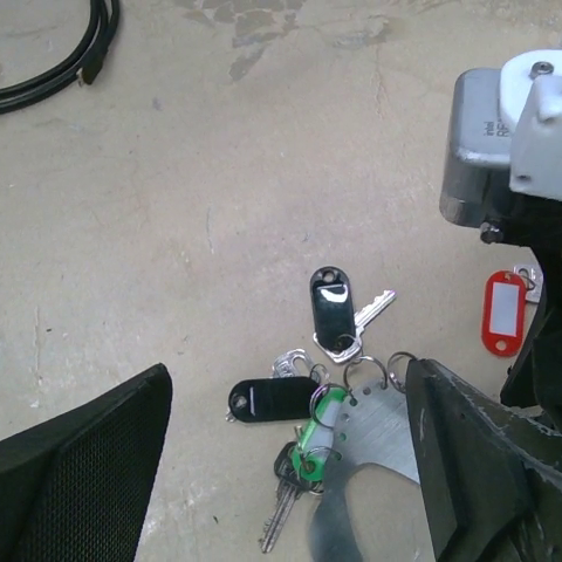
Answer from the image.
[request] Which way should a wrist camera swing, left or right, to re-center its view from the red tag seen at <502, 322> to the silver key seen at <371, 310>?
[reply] left
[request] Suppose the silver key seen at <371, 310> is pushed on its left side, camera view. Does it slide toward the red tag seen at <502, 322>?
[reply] yes
